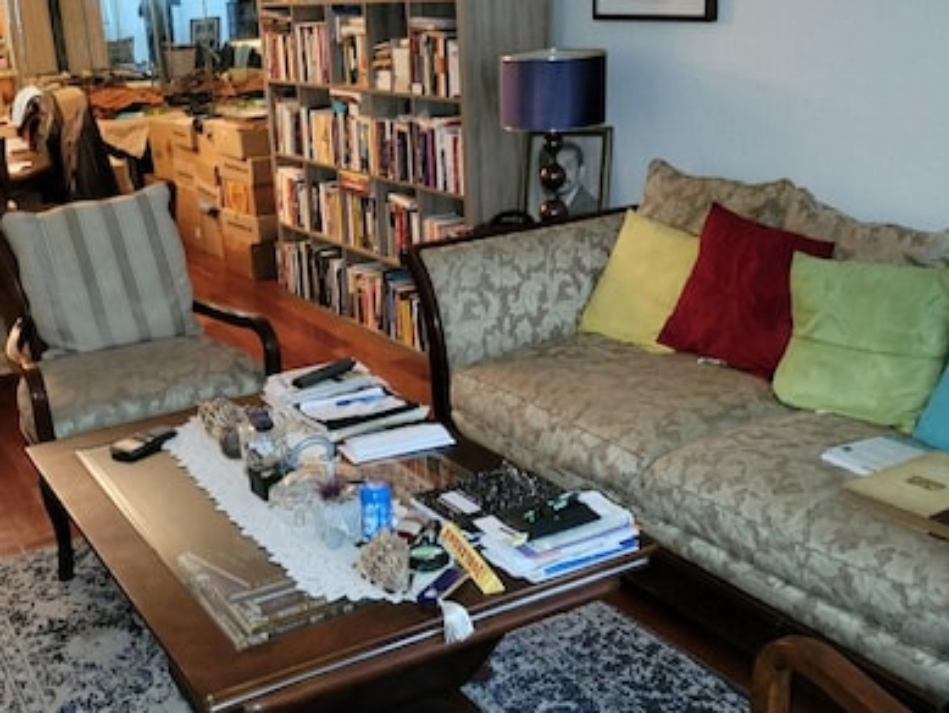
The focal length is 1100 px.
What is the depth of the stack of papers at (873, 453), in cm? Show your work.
Edge pixels: (820, 457), (926, 449)
Physical size ≈ 22.2 cm
Size in the image = √((926 − 820)² + (457 − 449)²) = 106 px
Depth = focal length × physical size ÷ size in the image = 1100 × 22.2 ÷ 106 = 230.4 cm
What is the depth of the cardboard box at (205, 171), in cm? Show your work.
Edge pixels: (207, 149), (207, 190)
Physical size ≈ 23.7 cm
Size in the image = 190 − 149 = 41 px
Depth = focal length × physical size ÷ size in the image = 1100 × 23.7 ÷ 41 = 635.9 cm
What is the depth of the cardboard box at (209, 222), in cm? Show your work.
Edge pixels: (205, 189), (210, 254)
Physical size ≈ 38.7 cm
Size in the image = √((210 − 205)² + (254 − 189)²) = 65 px
Depth = focal length × physical size ÷ size in the image = 1100 × 38.7 ÷ 65 = 654.9 cm
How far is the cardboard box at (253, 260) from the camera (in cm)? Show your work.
Edge pixels: (224, 261), (276, 261)
Physical size ≈ 28.5 cm
Size in the image = 276 − 224 = 52 px
Depth = focal length × physical size ÷ size in the image = 1100 × 28.5 ÷ 52 = 602.9 cm
